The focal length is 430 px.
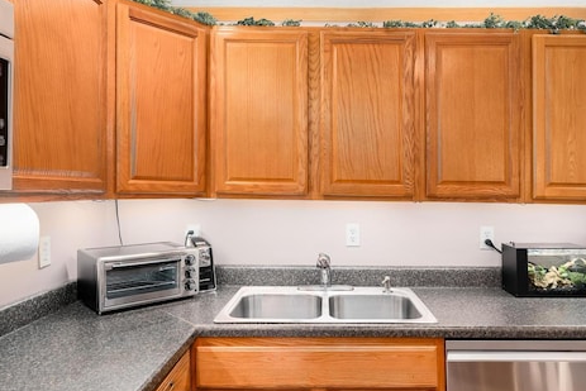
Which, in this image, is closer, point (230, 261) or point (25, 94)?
point (25, 94)

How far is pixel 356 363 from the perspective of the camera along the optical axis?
163cm

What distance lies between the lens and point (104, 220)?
230 centimetres

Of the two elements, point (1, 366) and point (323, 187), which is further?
point (323, 187)

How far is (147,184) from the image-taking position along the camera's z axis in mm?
1851

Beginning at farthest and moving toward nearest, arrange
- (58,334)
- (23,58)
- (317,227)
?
(317,227) > (58,334) > (23,58)

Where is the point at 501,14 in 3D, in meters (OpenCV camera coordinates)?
(1.10, -0.95, 2.17)

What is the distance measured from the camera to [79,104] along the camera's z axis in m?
1.53

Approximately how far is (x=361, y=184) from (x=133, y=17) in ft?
3.83

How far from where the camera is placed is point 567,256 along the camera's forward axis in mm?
1927

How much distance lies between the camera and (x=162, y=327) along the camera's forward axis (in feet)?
5.47

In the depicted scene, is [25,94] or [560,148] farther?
[560,148]

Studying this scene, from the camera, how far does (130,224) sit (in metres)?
2.39

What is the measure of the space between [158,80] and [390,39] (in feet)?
3.37

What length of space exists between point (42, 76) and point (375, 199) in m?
1.32

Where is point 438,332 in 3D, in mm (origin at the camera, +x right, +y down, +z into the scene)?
(547, 512, 1585)

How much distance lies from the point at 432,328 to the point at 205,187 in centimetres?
115

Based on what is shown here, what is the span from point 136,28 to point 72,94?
0.47 metres

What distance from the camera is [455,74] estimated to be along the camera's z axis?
188cm

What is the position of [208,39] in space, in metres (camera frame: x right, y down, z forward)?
(-0.38, -0.72, 2.02)

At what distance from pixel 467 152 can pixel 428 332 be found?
816 mm

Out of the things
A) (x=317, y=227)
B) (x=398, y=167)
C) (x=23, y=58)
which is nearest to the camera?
(x=23, y=58)

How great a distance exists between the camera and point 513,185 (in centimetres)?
187
